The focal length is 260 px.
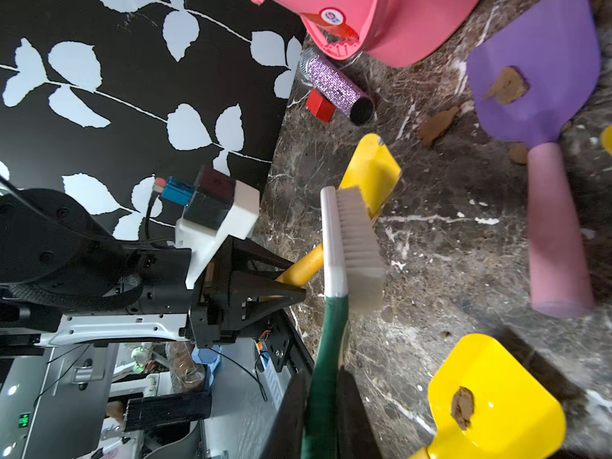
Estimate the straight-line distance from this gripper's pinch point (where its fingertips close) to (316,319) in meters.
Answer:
0.293

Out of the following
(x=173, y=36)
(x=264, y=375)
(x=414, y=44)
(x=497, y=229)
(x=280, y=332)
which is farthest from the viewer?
(x=173, y=36)

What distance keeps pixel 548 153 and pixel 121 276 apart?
314 millimetres

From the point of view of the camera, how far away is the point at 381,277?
0.374 ft

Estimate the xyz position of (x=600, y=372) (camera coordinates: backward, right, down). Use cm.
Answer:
(-13.2, 16.4, 7.4)

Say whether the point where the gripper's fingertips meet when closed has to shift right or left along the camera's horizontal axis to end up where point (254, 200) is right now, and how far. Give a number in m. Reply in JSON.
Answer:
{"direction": "left", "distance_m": 0.045}

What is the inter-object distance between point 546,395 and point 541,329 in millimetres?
37

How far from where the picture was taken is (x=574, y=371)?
14.1 centimetres

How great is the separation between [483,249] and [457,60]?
0.578 feet

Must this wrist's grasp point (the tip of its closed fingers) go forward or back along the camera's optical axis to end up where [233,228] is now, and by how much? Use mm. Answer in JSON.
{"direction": "forward", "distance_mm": 102}

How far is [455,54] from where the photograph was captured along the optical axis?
25.1 cm

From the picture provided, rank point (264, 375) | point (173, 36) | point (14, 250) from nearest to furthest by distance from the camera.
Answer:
point (14, 250) → point (264, 375) → point (173, 36)

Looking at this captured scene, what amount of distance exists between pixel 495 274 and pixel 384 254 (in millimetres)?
113

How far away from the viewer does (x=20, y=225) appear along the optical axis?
0.164 metres

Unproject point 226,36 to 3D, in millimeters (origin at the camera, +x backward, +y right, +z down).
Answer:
(-612, -181, -412)

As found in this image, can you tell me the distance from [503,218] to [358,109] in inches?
8.67

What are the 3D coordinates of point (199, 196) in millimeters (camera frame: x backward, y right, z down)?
(-176, -70, -20)

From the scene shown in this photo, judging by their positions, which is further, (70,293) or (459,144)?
(459,144)

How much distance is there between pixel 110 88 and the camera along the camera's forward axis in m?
0.560

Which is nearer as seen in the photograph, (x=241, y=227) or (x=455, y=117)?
(x=241, y=227)

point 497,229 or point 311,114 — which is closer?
point 497,229

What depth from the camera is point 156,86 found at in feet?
1.929

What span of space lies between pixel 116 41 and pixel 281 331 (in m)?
0.622

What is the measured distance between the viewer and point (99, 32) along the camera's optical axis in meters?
0.530

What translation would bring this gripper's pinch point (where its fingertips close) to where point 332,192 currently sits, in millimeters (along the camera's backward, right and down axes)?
(-69, 12, -74)

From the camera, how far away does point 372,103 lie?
338 millimetres

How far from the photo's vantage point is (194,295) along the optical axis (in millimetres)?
212
